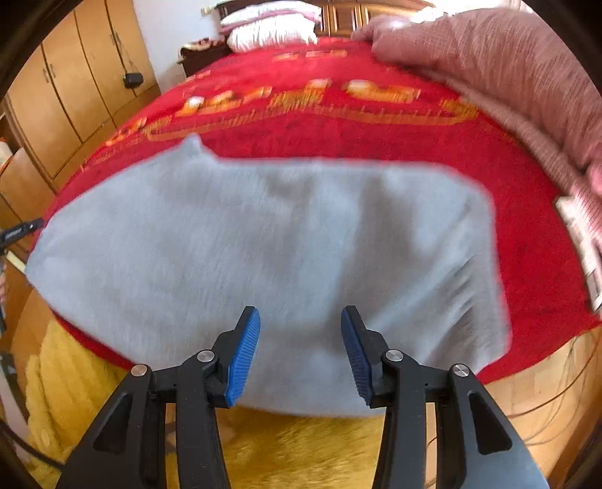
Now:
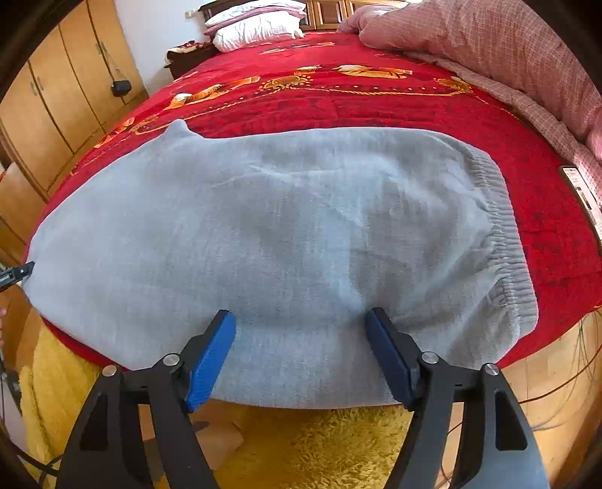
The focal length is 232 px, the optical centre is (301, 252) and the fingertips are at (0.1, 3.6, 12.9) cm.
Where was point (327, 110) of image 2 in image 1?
[333, 133]
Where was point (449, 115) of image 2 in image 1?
[450, 145]
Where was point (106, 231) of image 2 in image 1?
[122, 238]
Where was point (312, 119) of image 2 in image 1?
[318, 143]
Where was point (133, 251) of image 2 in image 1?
[149, 261]
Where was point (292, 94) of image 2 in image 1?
[302, 113]
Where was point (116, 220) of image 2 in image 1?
[133, 228]
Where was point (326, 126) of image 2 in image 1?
[331, 154]
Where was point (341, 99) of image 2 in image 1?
[347, 123]
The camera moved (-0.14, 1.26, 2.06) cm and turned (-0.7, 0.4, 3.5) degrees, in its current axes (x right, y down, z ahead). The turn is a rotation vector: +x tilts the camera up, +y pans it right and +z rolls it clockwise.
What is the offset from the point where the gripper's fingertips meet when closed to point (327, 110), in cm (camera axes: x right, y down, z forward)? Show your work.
In image 1: (333, 133)
Lens distortion: too large to triangulate
Depth ≈ 20.1 cm
Right of the camera ≈ 2.6 cm
Down from the camera ≈ -14.3 cm
Offset = (right, down, depth) − fingertips = (2.6, -14.3, 20.1) − (0.1, 3.6, 12.9) = (2.5, -17.9, 7.2) cm
Between the fingers? no
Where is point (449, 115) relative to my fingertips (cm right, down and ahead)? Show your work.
In image 1: (450, 145)
Lens distortion: too large to triangulate
Depth ≈ 18.6 cm
Right of the camera ≈ 16.6 cm
Down from the camera ≈ -15.3 cm
Offset = (right, down, depth) − fingertips = (16.6, -15.3, 18.6) − (0.1, 3.6, 12.9) = (16.5, -18.9, 5.7) cm
Between the fingers? no
